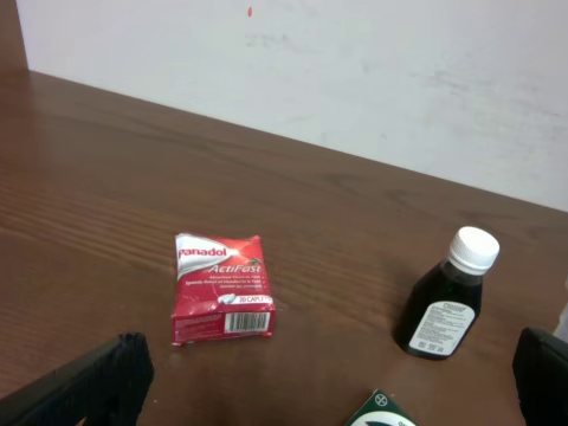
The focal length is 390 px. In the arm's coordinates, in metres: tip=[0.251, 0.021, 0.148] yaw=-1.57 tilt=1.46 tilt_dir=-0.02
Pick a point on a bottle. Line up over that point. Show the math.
Bottle: at (443, 307)
Where the gripper would land: below the image
Gap right in the image ≈ 0.113 m
Gap up in the image ≈ 0.136 m
Image right, in the arm's axes = (cos(yaw), sin(yaw)) = (cos(-1.57), sin(-1.57)) = (0.001, -1.000)
Image up, in the arm's axes = (-sin(yaw), cos(yaw)) = (1.000, 0.001)
Move = gap right × image right + gap up × image up = 0.113 × (0.001, -1.000) + 0.136 × (1.000, 0.001) = (0.136, -0.113) m
New position = tip + move = (0.251, 0.021) + (0.136, -0.113) = (0.387, -0.092) m
Distance to move = √(0.136² + (-0.113)²) = 0.177 m
Lined up before moving (within 0.02 m)? 0.177 ≥ 0.02, so no
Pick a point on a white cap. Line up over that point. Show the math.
White cap: at (475, 247)
Where the gripper would land: below the image
Gap right in the image ≈ 0.115 m
Gap up in the image ≈ 0.142 m
Image right, in the arm's axes = (cos(yaw), sin(yaw)) = (cos(-1.57), sin(-1.57)) = (0.001, -1.000)
Image up, in the arm's axes = (-sin(yaw), cos(yaw)) = (1.000, 0.001)
Move = gap right × image right + gap up × image up = 0.115 × (0.001, -1.000) + 0.142 × (1.000, 0.001) = (0.142, -0.115) m
New position = tip + move = (0.251, 0.021) + (0.142, -0.115) = (0.393, -0.094) m
Distance to move = √(0.142² + (-0.115)²) = 0.183 m
Lined up before moving (within 0.02 m)? 0.183 ≥ 0.02, so no
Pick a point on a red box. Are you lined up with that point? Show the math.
Red box: at (224, 309)
Where the gripper would land: below the image
Gap right in the image ≈ -0.039 m
Gap up in the image ≈ 0.126 m
Image right, in the arm's axes = (cos(yaw), sin(yaw)) = (cos(-1.57), sin(-1.57)) = (0.001, -1.000)
Image up, in the arm's axes = (-sin(yaw), cos(yaw)) = (1.000, 0.001)
Move = gap right × image right + gap up × image up = -0.039 × (0.001, -1.000) + 0.126 × (1.000, 0.001) = (0.126, 0.039) m
New position = tip + move = (0.251, 0.021) + (0.126, 0.039) = (0.377, 0.060) m
Distance to move = √(0.126² + 0.039²) = 0.132 m
Lined up (within 0.02 m)? 0.132 ≥ 0.02, so no
